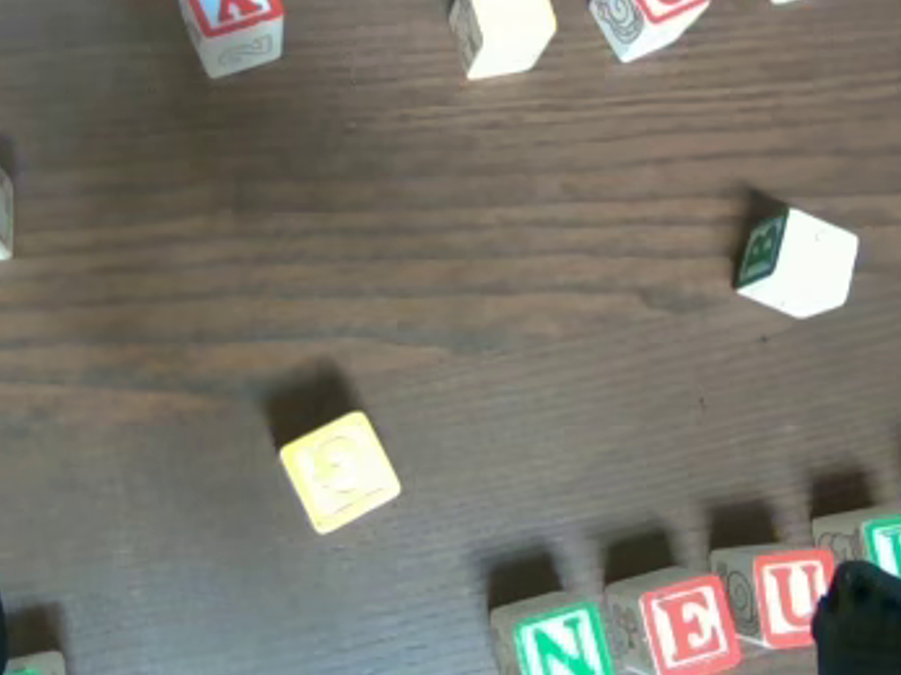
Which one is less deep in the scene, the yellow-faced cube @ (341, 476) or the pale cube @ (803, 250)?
yellow-faced cube
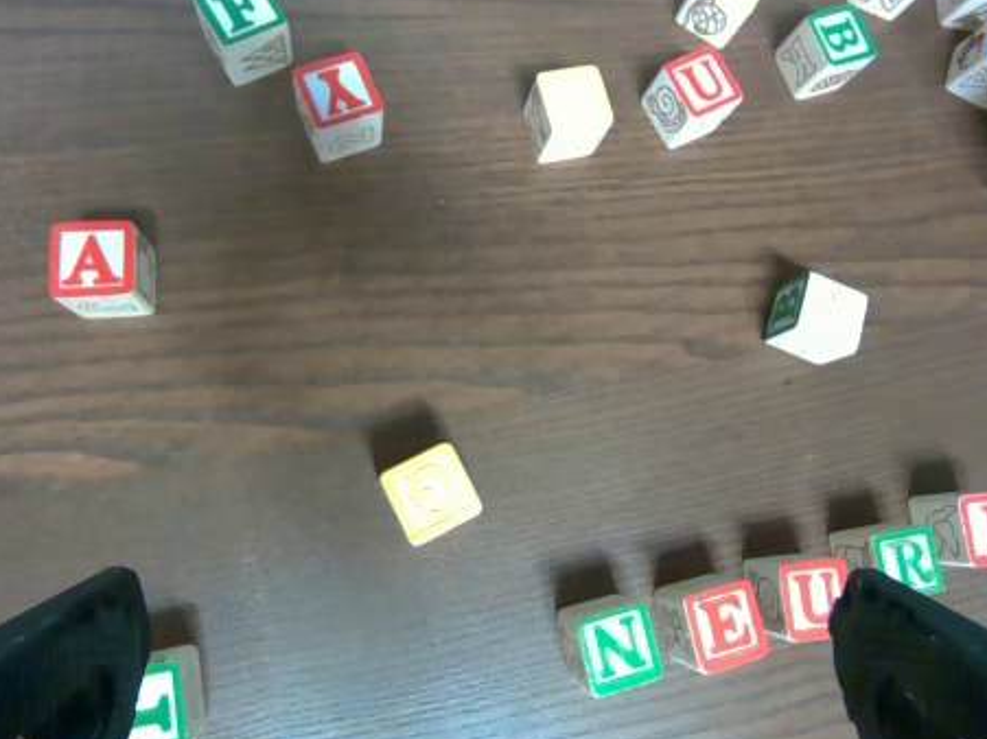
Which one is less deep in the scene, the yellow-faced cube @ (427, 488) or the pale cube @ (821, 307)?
yellow-faced cube
